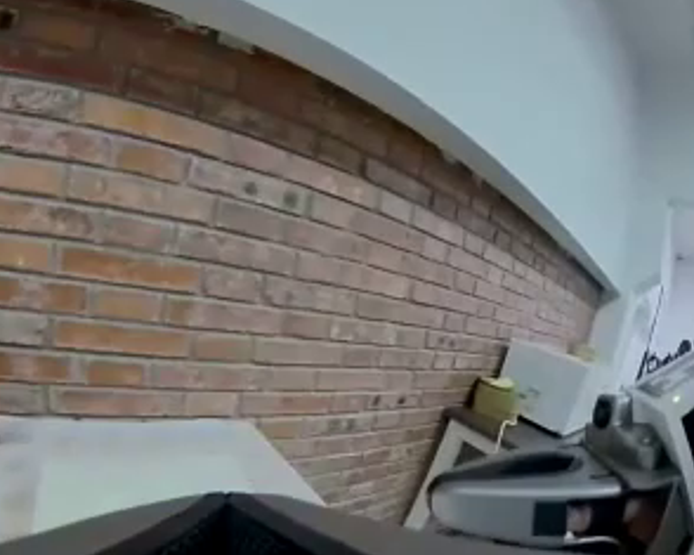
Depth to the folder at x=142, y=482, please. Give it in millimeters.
approximately 310 mm
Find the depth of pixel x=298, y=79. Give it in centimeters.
approximately 64.9 cm
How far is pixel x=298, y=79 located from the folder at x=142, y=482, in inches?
approximately 28.1 in
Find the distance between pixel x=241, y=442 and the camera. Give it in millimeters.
approximately 575 mm
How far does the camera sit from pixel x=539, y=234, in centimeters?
approximately 146.4 cm
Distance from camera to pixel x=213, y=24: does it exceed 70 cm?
no
